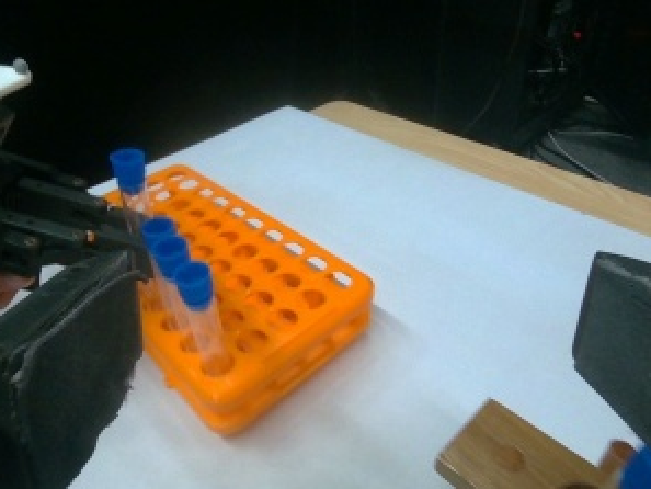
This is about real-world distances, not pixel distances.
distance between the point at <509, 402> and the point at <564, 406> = 0.03 m
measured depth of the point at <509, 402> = 0.28 m
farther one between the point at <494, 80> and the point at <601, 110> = The point at <601, 110>
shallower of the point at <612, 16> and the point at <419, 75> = The point at <419, 75>
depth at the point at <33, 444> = 0.06 m
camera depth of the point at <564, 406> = 0.27 m
